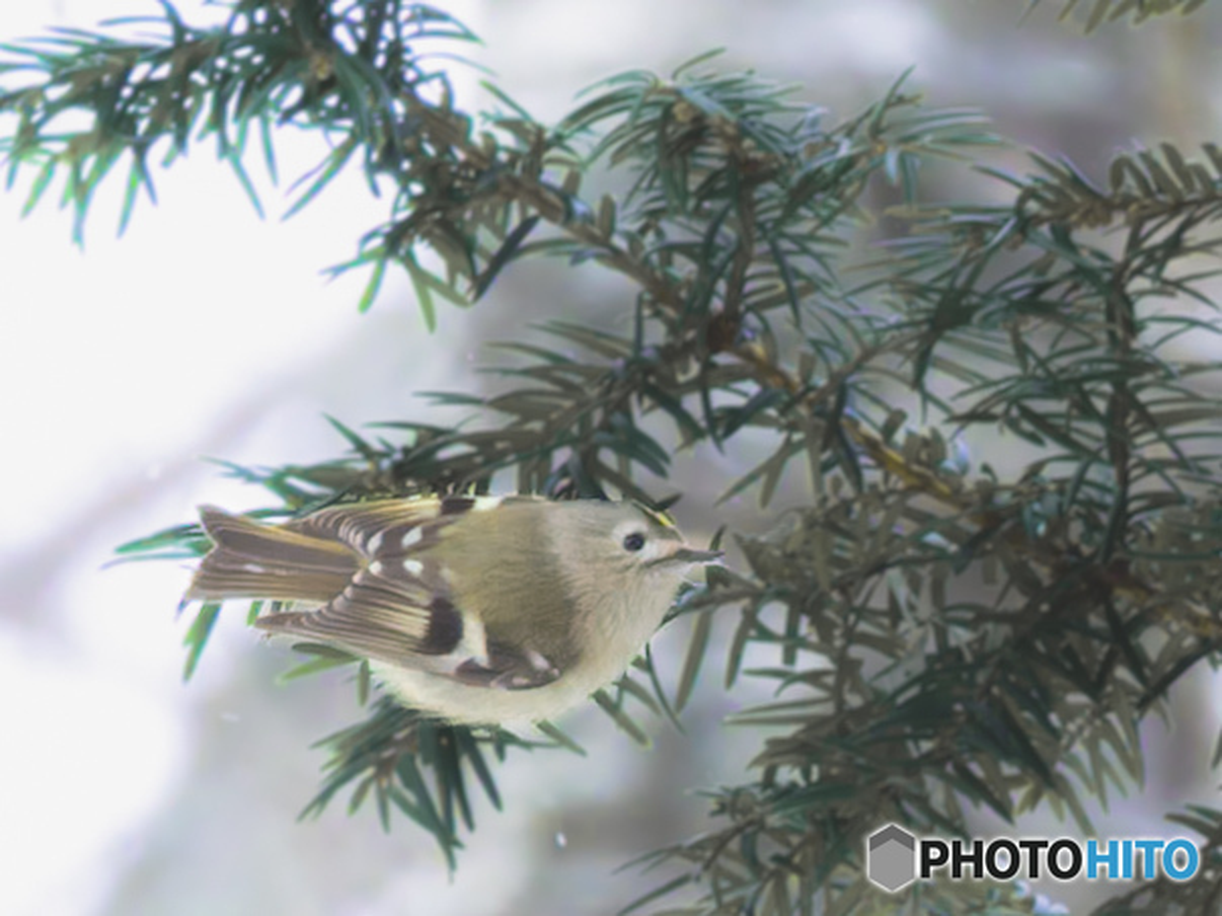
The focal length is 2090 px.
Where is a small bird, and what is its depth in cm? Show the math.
Position in the image: (463, 594)
Opposite edges: (195, 574), (669, 606)
Apparent span = sqrt((669 - 195)**2 + (606 - 574)**2) = 475 px
Physical span ~ 8.2 cm
Depth = focal length * physical span / apparent span = 2090 * 8.2 / 475 = 36.1 cm
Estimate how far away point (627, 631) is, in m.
0.36
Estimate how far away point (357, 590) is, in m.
0.35
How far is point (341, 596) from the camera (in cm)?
35.2
